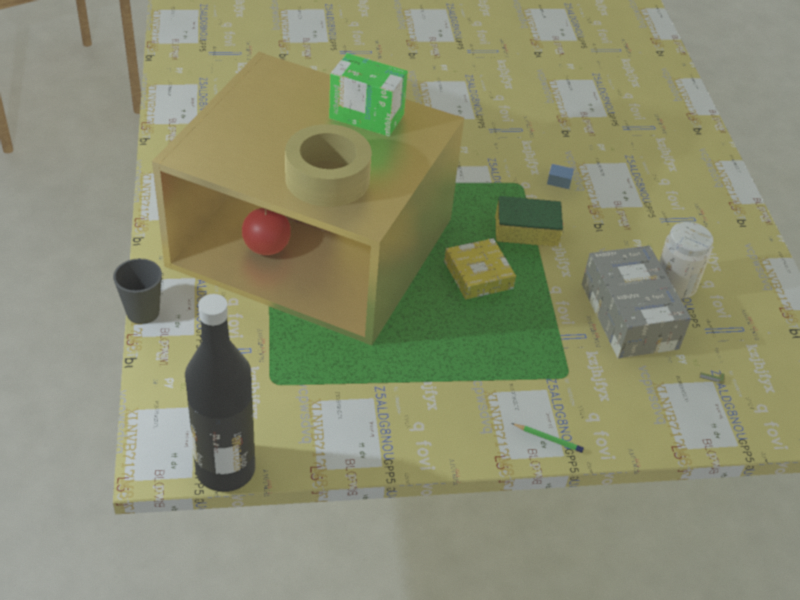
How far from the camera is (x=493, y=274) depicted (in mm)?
1638

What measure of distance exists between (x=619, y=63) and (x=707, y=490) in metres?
0.953

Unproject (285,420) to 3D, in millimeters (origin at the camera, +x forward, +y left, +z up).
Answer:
(1462, 151, -159)

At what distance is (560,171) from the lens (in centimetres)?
182.3

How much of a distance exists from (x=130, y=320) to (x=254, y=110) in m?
0.347

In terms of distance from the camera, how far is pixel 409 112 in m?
1.611

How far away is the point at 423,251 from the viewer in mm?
1659

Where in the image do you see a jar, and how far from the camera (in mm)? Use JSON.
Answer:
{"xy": [686, 256], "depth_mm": 1606}

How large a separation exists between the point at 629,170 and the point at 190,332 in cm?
79.7

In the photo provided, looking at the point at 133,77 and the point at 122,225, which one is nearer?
the point at 122,225

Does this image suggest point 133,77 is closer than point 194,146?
No

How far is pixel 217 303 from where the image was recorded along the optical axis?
1.189 meters

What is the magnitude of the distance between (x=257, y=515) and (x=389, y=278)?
0.943 meters

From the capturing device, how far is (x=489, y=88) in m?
2.008

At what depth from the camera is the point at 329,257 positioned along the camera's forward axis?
166.2 cm

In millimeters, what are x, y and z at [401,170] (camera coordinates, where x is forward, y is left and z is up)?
(1520, -2, 178)

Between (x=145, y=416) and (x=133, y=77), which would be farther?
(x=133, y=77)

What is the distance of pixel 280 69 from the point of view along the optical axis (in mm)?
1663
